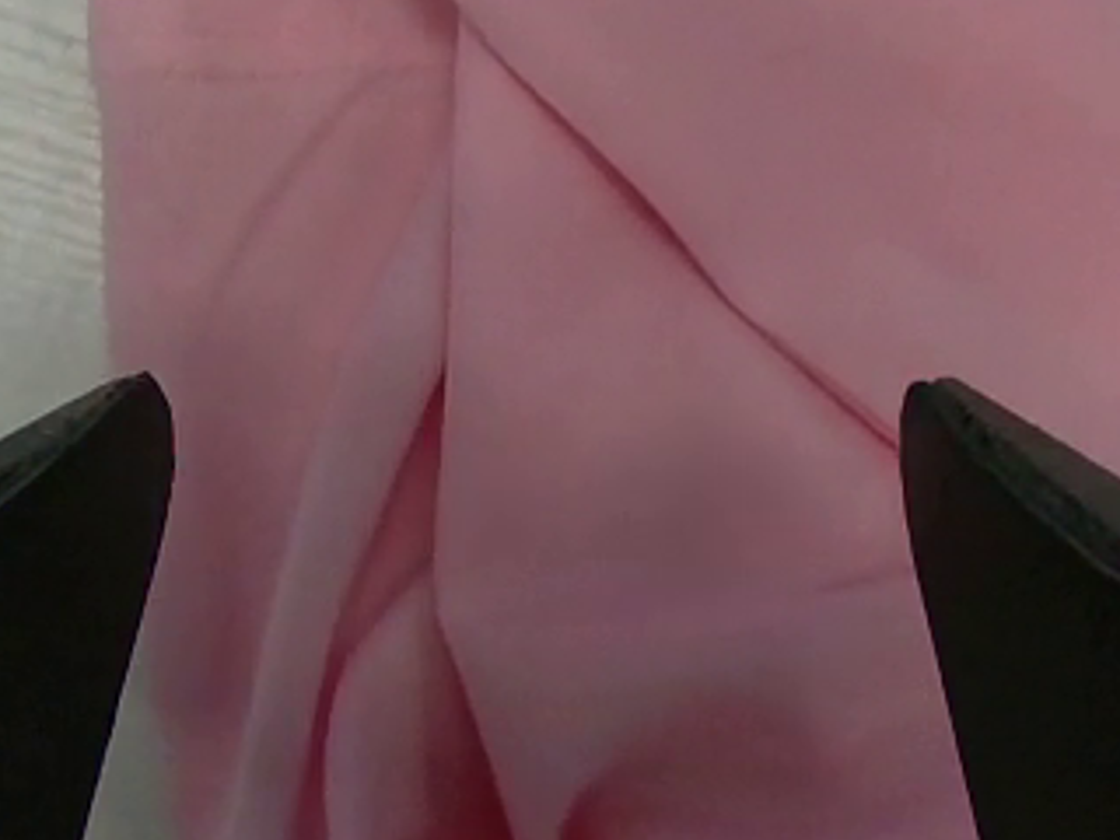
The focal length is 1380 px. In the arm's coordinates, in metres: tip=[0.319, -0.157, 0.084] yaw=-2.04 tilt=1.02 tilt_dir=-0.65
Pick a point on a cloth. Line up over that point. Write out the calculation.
Cloth: at (547, 232)
Where the gripper would land: (454, 402)
Error right in the image: about 0.014 m
Error up in the image: about 0.026 m
Image right, in the arm's axes = (cos(yaw), sin(yaw)) = (cos(-2.04), sin(-2.04)) = (-0.452, -0.892)
Image up, in the arm's axes = (-sin(yaw), cos(yaw)) = (0.892, -0.452)
Move = error right * image right + error up * image up = 0.014 * (-0.452, -0.892) + 0.026 * (0.892, -0.452) = (0.017, -0.024) m
Target = tip + move = (0.319, -0.157) + (0.017, -0.024) = (0.336, -0.181) m
Length of the move = sqrt(0.017^2 + (-0.024)^2) = 0.029 m
Already lined up (within 0.02 m)? 0.029 >= 0.02, so no
